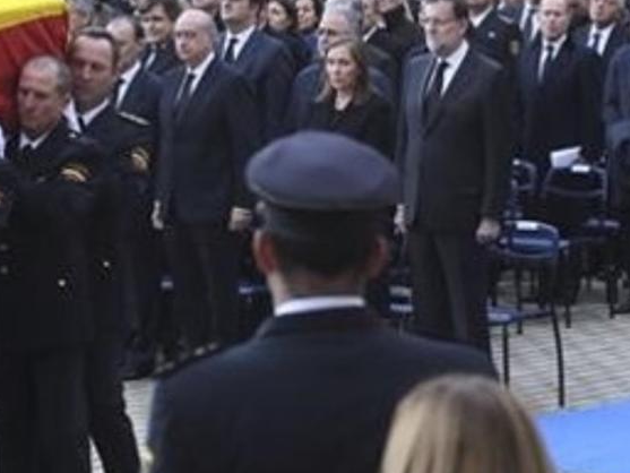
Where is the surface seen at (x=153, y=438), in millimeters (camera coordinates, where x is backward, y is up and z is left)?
(-5302, -361, 289)

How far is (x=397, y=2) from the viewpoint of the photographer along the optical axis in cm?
1838

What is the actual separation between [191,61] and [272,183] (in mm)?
9425

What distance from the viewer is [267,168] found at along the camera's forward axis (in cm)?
527

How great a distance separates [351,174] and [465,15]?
361 inches

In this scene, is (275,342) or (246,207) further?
(246,207)

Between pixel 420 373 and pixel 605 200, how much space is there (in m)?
12.4

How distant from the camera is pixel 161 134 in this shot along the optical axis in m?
14.9

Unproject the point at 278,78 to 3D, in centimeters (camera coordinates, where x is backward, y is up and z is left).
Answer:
(-1587, 84, 19)

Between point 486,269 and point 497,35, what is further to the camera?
point 497,35

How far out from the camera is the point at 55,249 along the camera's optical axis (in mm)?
10077

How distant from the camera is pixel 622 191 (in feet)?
57.7

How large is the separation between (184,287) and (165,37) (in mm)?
1927

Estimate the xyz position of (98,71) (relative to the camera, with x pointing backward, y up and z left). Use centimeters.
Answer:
(-1070, 59, 78)

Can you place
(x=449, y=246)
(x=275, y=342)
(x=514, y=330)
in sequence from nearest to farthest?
(x=275, y=342)
(x=449, y=246)
(x=514, y=330)

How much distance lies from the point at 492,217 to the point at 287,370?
28.6 feet

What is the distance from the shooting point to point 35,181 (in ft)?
33.0

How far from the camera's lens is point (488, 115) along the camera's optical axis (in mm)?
13919

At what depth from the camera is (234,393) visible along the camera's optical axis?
520cm

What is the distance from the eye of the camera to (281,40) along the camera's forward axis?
1698 cm

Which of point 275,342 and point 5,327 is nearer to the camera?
point 275,342

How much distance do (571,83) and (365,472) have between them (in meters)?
13.2

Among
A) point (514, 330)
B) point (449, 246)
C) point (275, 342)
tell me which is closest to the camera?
point (275, 342)
